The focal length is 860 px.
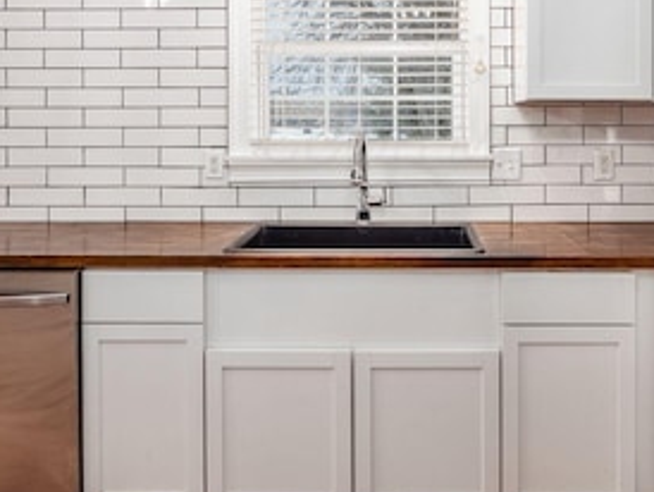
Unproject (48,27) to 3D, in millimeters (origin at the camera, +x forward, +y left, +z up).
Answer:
(3380, 1075, 857)

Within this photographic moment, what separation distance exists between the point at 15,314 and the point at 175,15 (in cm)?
129

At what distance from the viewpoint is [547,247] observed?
8.86ft

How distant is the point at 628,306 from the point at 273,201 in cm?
144

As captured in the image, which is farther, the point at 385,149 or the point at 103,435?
the point at 385,149

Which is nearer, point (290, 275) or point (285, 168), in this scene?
point (290, 275)

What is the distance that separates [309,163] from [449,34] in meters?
0.75

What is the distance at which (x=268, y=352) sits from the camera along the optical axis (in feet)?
8.88

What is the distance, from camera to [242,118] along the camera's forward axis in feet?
11.0

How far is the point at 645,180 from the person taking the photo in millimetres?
3203

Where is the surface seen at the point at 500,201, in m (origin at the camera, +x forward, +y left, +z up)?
(3.29, -0.68, 0.17)

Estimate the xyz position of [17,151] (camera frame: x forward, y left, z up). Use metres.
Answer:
(3.47, 1.20, 0.38)

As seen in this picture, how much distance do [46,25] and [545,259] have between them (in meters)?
2.13

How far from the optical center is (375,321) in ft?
8.75

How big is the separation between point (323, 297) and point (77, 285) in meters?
0.75

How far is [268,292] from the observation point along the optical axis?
271 cm

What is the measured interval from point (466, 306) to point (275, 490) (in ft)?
2.66

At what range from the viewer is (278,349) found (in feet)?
8.88

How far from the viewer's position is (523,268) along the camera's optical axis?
2.57 meters

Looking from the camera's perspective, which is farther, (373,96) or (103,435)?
(373,96)

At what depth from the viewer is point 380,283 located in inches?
104
